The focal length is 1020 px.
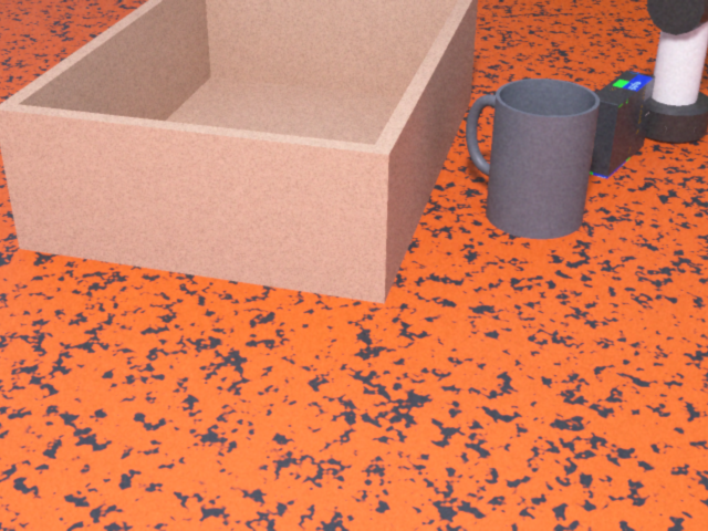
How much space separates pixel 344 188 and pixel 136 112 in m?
0.331

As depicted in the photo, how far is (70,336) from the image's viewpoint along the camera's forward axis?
71.2 centimetres

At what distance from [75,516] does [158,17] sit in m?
0.560

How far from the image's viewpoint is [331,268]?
0.747 m

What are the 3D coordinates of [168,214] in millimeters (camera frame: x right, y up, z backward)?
(-138, 38, -760)

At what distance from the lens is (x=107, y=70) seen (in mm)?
892

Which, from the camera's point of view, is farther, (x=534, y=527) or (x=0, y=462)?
(x=0, y=462)

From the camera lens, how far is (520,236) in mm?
836

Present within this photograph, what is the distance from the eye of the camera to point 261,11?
1.076 m

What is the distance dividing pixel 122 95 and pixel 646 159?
0.488 metres

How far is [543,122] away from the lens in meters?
0.782

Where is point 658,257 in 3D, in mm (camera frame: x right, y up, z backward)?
(240, 7, -812)

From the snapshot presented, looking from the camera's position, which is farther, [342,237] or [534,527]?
[342,237]

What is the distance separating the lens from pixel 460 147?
3.226 feet

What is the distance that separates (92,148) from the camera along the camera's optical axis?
74.7 centimetres

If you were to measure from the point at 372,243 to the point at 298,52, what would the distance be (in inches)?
16.73

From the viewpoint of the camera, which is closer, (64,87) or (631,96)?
(64,87)
